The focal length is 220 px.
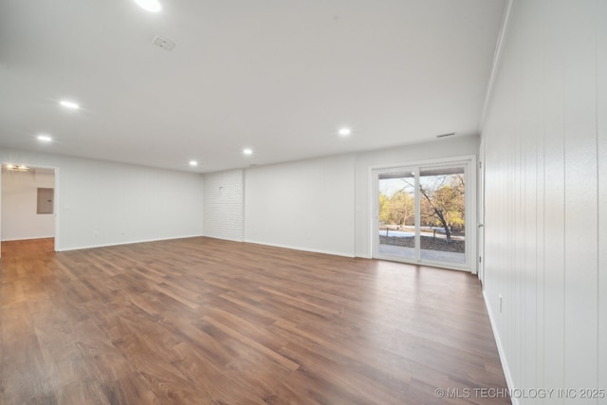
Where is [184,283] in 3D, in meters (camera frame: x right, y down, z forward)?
(-1.85, 1.25, 3.43)

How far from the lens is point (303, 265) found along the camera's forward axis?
4566 mm

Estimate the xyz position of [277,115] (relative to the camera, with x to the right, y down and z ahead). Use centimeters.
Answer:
(-38, -127, 321)

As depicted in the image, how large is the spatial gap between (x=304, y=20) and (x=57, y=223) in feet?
25.8

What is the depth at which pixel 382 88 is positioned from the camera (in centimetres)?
247

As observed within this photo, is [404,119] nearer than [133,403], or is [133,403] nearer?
[133,403]

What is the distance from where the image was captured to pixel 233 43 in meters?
1.79

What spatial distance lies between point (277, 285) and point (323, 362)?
177 cm

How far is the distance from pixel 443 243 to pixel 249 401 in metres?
4.53

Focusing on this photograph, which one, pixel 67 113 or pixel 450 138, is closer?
pixel 67 113

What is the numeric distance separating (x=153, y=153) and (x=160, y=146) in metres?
0.85

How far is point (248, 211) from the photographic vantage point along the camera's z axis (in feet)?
24.6

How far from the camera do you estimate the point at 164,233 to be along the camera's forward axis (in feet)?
25.6

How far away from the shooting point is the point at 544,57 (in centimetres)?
96

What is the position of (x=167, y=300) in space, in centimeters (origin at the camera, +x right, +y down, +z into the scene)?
(-173, 124, 280)

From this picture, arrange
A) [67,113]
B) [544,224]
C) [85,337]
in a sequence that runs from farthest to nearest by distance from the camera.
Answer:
[67,113]
[85,337]
[544,224]

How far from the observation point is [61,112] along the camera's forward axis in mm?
3094

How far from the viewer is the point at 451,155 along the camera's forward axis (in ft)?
14.0

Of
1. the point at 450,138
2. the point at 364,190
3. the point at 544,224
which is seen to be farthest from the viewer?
the point at 364,190

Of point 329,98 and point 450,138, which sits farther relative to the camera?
point 450,138

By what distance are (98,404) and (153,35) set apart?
2.56 metres

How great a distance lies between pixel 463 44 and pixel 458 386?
256cm

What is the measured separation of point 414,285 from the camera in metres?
3.36
